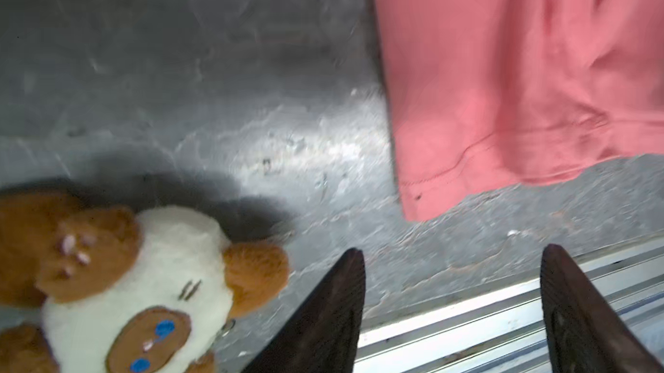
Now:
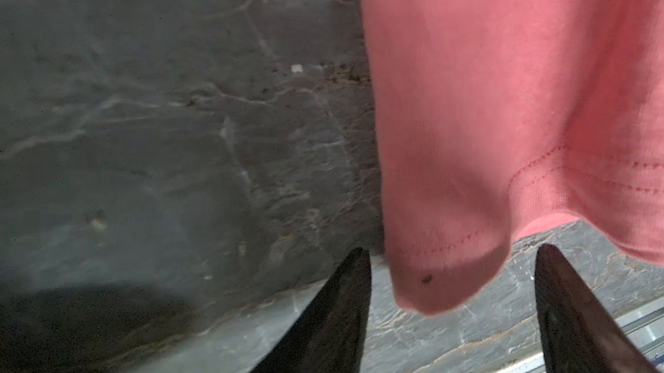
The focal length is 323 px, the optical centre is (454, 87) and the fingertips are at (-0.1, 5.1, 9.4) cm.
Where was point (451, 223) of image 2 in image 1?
[431, 168]
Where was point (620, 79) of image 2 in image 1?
[511, 90]
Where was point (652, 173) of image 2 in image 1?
[527, 136]
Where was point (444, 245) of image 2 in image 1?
[428, 177]
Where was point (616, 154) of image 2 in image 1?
[513, 128]
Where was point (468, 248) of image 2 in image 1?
[441, 182]
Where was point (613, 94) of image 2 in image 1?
[512, 98]
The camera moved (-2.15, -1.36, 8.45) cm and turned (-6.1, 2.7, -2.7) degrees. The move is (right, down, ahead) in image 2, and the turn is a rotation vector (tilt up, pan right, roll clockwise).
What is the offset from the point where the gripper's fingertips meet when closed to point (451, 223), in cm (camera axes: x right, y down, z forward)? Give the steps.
Match in image 1: (431, 168)
Lens distortion: small
Without the rotation = (431, 168) rotated by (6.1, -2.7, 2.7) degrees = (413, 131)
Disparity in y = 131 − 223 = -92 px
Pixels from centre = 131 − 87 = 44 px
Depth = (focal length × move down − pixels from centre × move ahead) / disparity = (323 × (-1.36) − 44 × 8.45) / (-92) = (-439.28 − 371.8) / (-92) = -811.08 / (-92) = 8.8 cm
Right of the camera ≈ -0.1 cm
Down from the camera ≈ 3.5 cm
From the fingertips = (right, down, depth) − fingertips = (-0.1, 3.5, 8.8) − (-0.1, 5.1, 9.4) = (0.0, -1.6, -0.6) cm
Would closing now pinch that exact spot? maybe
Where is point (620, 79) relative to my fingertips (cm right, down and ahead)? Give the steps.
Match in image 1: (511, 90)
Lens distortion: small
Without the rotation = (511, 90) rotated by (6.1, -2.7, 2.7) degrees = (496, 58)
Disparity in x = 496 − 620 = -124 px
Pixels from centre = 496 − 454 = 42 px
Depth = (focal length × move right − pixels from centre × move ahead) / disparity = (323 × (-2.15) − 42 × 8.45) / (-124) = (-694.45 − 354.9) / (-124) = -1049.35 / (-124) = 8.5 cm
Right of the camera = (x − centre x) × depth / focal length = (620 − 454) × 8.5 / 323 = 4.4 cm
Down from the camera = (y − centre y) × depth / focal length = (79 − 87) × 8.5 / 323 = -0.2 cm
From the fingertips = (right, down, depth) − fingertips = (4.4, -0.2, 8.5) − (-0.1, 5.1, 9.4) = (4.5, -5.3, -0.9) cm
Would closing now pinch that exact spot? no
